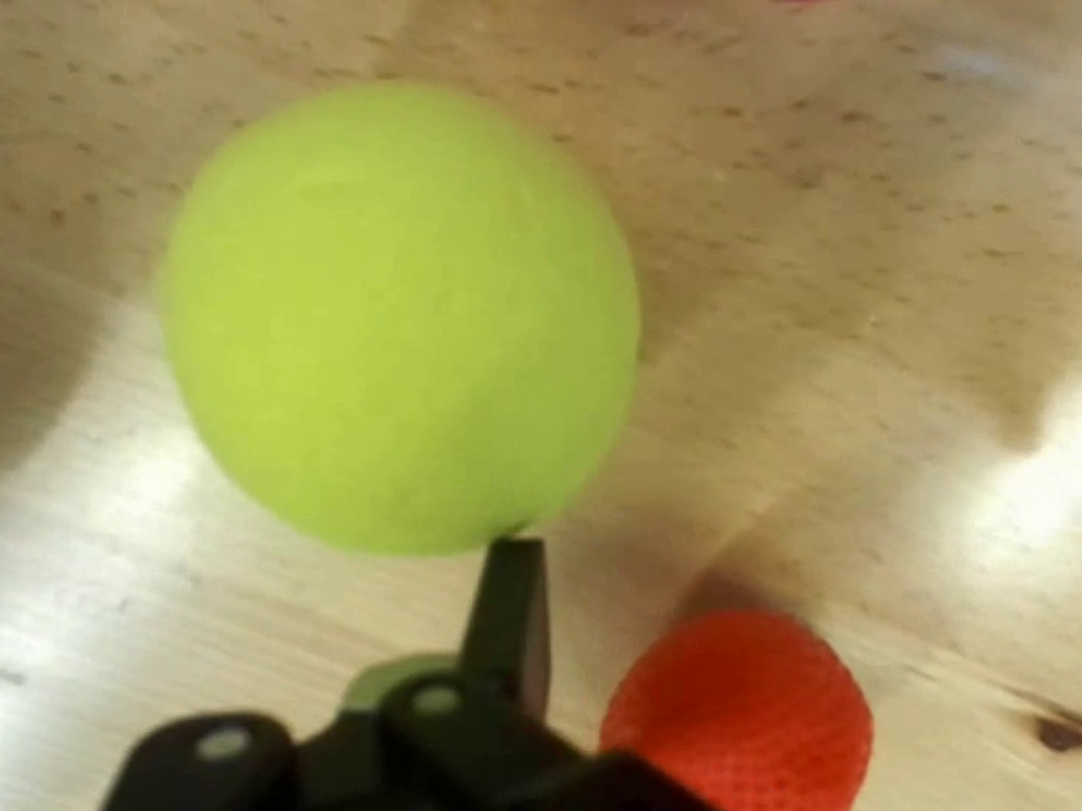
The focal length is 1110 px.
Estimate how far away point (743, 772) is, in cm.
16.4
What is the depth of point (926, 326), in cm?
17.6
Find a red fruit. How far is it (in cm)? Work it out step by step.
Position in the image: (748, 708)
Opposite edges: (645, 651), (866, 776)
Apparent size = √((866 - 645)² + (776 - 651)²) = 254 px
Actual size ≈ 4.1 cm
Distance = focal length × actual size / apparent size = 1110 × 4.1 / 254 = 17.9 cm
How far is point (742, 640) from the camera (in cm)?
17.7
